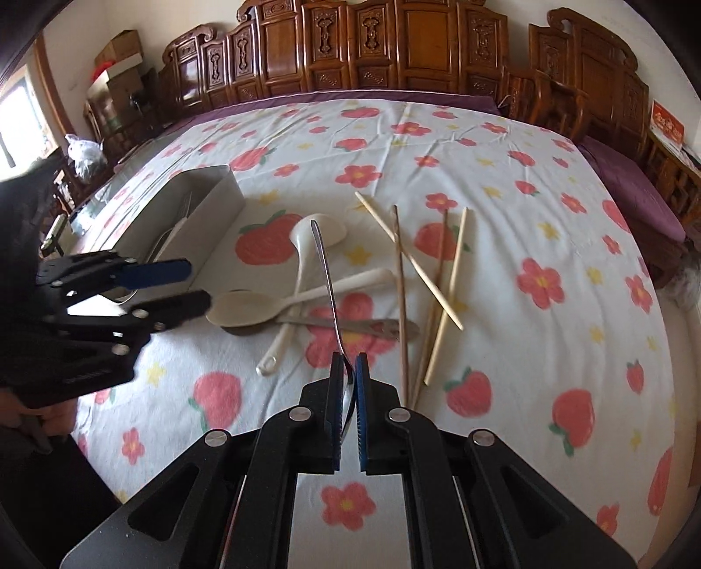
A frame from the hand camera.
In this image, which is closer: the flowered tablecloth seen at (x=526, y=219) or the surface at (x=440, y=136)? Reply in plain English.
The flowered tablecloth seen at (x=526, y=219) is nearer the lens.
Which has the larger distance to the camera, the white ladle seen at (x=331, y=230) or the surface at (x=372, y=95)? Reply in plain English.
The surface at (x=372, y=95), by depth.
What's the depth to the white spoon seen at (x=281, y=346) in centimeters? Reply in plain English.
Estimated at 20.1 centimetres.
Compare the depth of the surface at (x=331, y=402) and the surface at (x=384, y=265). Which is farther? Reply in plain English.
The surface at (x=384, y=265) is further away.
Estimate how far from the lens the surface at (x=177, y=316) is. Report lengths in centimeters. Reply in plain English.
The camera is 13.2 centimetres from the surface at (x=177, y=316).
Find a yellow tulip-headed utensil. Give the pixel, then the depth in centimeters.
I'd need a view that shows the yellow tulip-headed utensil, and this one doesn't.
